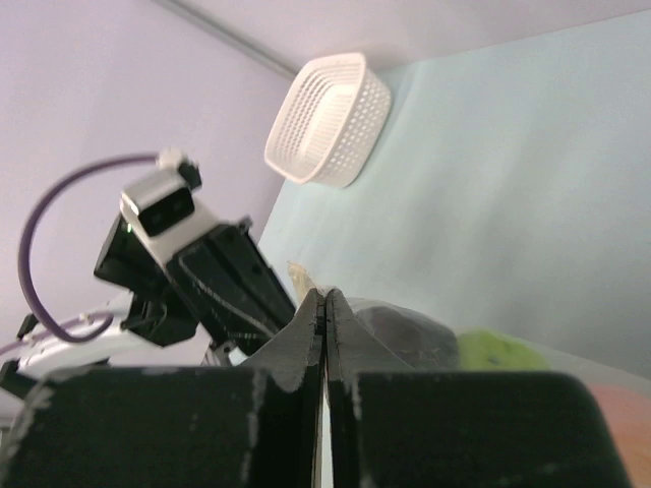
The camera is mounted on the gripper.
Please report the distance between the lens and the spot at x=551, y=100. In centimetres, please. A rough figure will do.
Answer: 41 centimetres
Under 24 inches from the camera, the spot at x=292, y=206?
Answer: no
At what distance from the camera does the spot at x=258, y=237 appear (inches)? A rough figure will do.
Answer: 41 inches
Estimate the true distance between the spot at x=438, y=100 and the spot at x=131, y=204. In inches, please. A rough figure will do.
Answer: 18 inches
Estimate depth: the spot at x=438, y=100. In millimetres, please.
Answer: 580 millimetres
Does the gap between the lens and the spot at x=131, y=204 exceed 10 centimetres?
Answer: yes
